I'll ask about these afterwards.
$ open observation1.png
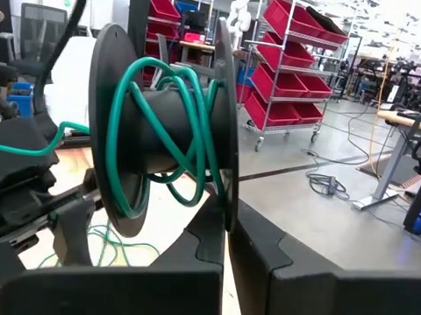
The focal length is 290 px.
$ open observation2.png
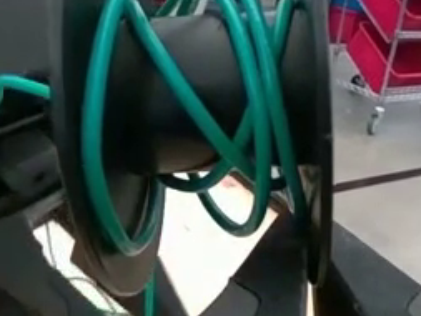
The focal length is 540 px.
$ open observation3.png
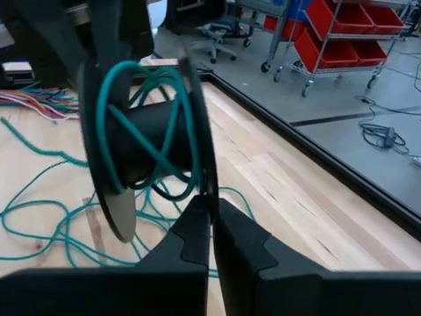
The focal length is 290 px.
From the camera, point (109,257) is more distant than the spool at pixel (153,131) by 0.16 meters.
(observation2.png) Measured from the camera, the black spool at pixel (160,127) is 0.12 meters away.
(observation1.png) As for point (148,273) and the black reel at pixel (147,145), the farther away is the black reel at pixel (147,145).
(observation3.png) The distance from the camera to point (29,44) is 0.14 meters.
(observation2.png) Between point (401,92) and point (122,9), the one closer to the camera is point (122,9).
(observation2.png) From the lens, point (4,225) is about 0.19 meters away.
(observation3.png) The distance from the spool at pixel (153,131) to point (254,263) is 0.07 meters.
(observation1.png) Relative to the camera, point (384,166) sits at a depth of 3.26 meters.
